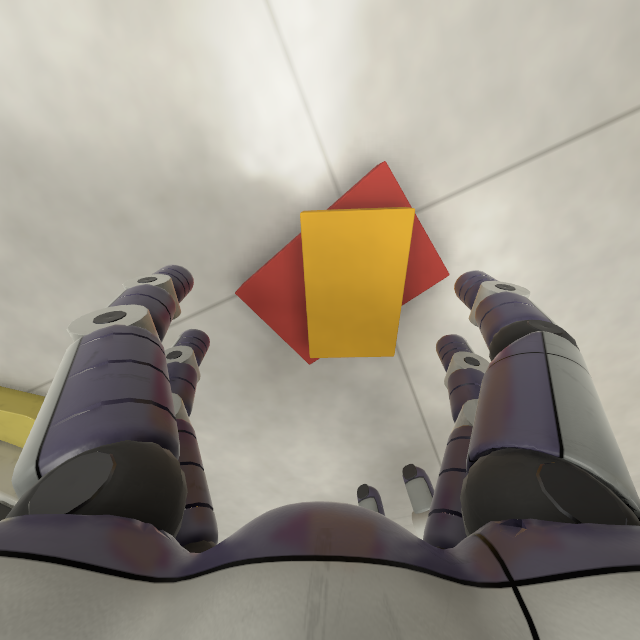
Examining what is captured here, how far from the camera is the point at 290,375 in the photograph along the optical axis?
0.441 meters

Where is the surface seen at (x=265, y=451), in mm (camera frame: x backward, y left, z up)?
(-553, 129, -310)

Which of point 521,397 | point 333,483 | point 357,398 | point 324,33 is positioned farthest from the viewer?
point 333,483

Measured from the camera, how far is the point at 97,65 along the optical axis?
0.801 feet

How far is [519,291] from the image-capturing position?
14.1 centimetres

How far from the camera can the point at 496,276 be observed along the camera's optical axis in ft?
1.131

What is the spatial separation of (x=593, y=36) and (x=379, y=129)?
0.212 metres

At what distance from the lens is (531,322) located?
0.103m

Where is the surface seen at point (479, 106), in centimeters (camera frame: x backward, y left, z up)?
(-25.5, -17.4, 23.2)

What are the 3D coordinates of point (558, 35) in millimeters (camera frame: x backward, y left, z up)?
(-229, -233, 278)

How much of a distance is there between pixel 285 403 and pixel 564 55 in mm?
589

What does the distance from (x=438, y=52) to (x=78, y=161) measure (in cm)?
42.2

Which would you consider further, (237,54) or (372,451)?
(372,451)

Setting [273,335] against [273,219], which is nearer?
[273,219]

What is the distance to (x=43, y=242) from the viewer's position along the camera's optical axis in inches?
13.03

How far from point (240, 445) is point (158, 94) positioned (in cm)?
60.9

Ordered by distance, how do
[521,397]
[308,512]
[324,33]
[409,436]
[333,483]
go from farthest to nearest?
1. [333,483]
2. [409,436]
3. [324,33]
4. [521,397]
5. [308,512]

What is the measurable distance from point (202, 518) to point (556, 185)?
461mm

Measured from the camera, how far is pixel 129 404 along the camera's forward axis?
0.205 feet

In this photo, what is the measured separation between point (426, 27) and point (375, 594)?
387mm

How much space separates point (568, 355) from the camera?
8.2 centimetres

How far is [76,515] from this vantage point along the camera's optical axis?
0.039 m

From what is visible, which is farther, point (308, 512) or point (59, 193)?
point (59, 193)
